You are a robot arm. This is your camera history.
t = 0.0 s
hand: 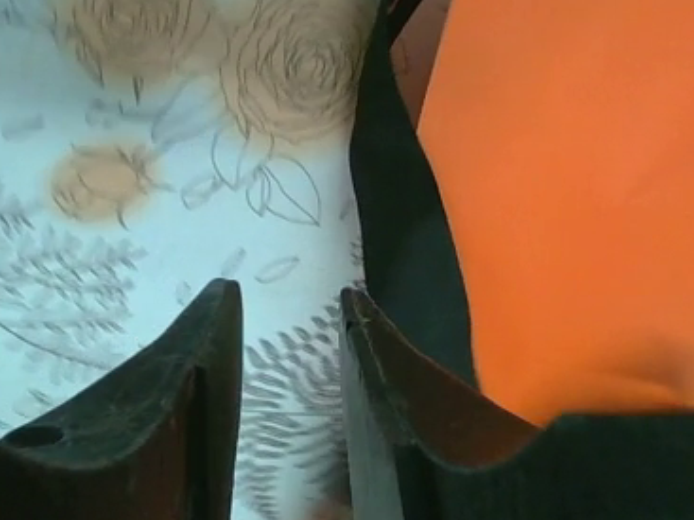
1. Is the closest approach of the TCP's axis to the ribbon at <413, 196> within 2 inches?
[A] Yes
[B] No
A
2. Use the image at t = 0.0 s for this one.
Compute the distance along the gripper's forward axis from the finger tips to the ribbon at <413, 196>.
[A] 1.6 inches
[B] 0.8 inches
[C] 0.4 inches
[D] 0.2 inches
A
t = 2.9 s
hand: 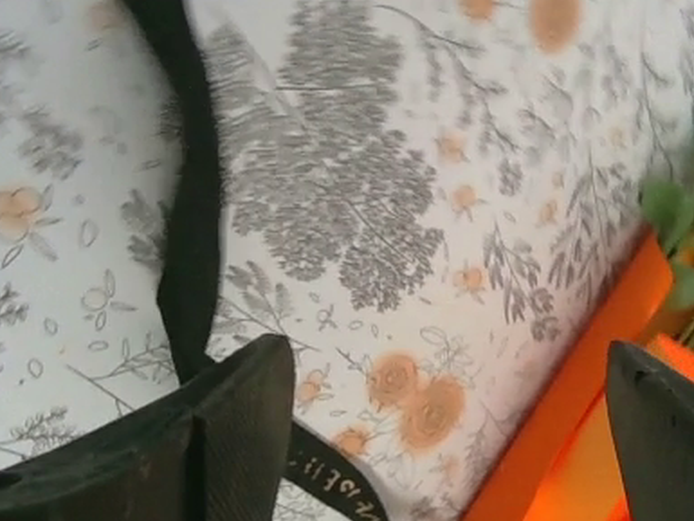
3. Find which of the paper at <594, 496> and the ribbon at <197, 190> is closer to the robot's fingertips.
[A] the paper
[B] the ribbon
B
